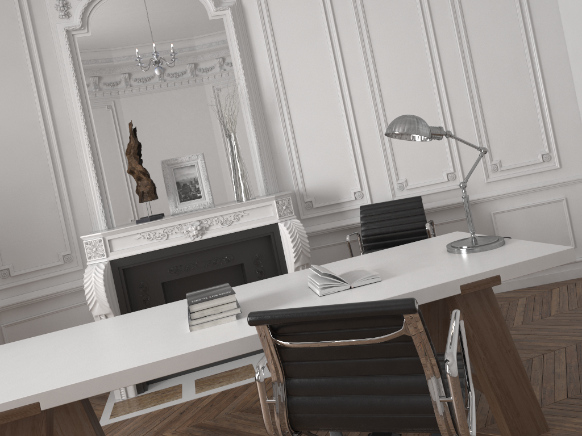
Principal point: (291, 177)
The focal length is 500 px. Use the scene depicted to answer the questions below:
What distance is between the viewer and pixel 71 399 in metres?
1.65

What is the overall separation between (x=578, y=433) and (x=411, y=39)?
116 inches

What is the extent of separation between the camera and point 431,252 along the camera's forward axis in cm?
252

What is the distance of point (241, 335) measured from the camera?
179 centimetres

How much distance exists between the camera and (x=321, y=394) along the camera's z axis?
56.9 inches

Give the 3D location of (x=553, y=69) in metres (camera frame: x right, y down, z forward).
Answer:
(2.09, -0.86, 3.99)

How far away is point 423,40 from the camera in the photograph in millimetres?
4039

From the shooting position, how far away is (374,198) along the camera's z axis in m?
4.09

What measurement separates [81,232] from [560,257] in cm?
318

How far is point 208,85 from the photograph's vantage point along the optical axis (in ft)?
13.1

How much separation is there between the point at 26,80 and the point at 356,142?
2.54 m

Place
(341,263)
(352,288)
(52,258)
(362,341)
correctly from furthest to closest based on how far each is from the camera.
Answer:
(52,258)
(341,263)
(352,288)
(362,341)

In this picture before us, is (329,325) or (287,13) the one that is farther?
(287,13)

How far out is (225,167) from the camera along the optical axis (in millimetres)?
3996

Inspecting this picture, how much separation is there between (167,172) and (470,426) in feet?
9.69

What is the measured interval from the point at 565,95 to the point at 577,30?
49cm

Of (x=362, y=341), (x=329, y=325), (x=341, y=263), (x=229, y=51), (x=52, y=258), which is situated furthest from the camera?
(x=229, y=51)

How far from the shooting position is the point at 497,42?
158 inches

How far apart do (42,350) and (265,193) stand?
2.16 meters

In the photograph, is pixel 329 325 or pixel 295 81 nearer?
pixel 329 325

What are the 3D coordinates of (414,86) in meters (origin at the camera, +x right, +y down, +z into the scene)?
(1.00, -0.74, 4.05)

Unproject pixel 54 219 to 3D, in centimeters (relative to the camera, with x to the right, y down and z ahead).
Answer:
(-174, 32, 370)

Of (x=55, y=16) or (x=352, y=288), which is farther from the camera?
(x=55, y=16)
